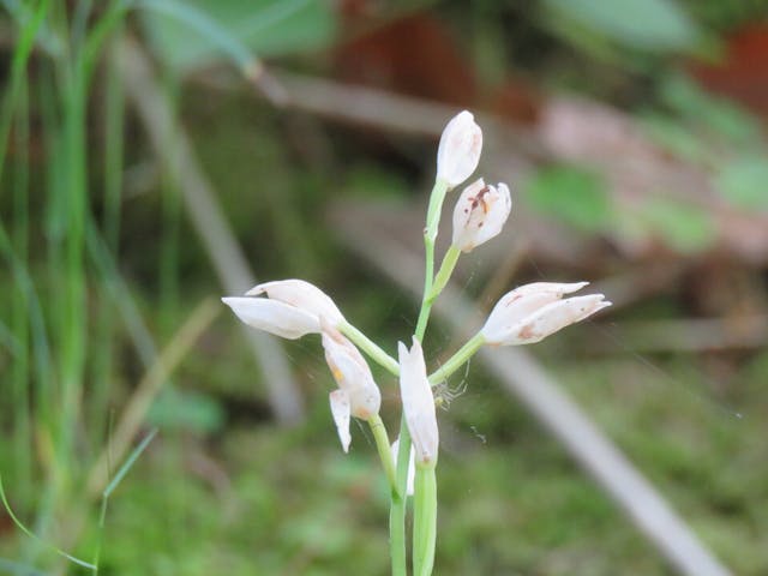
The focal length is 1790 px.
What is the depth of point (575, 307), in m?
0.269
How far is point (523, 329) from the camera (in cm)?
27.1
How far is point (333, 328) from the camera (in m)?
0.270
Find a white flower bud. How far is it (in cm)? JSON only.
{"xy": [538, 312], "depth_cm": 27.1}
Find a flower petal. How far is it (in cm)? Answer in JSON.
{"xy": [418, 403], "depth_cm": 26.3}
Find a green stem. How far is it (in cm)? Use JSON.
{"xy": [430, 253], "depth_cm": 27.2}
